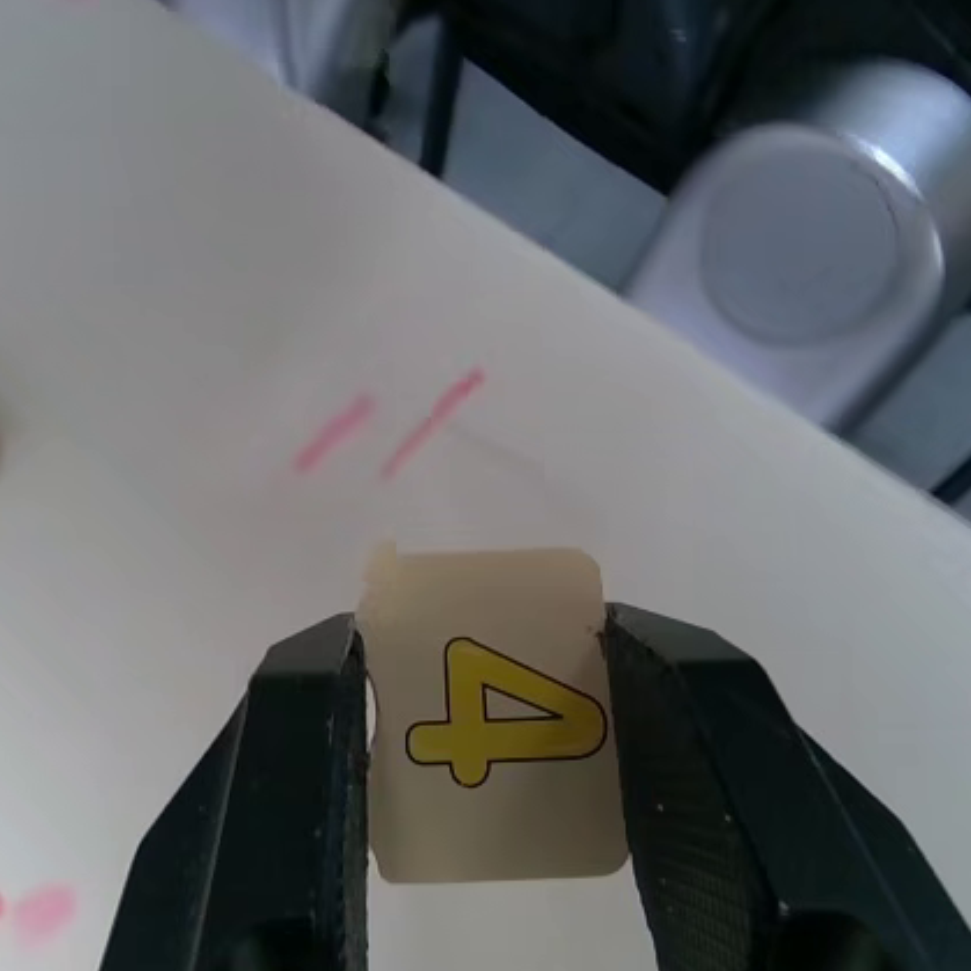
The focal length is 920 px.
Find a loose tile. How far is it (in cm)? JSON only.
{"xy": [490, 719], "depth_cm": 9.4}
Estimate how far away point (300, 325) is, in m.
0.148
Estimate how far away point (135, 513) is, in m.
0.141
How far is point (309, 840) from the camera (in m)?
0.063
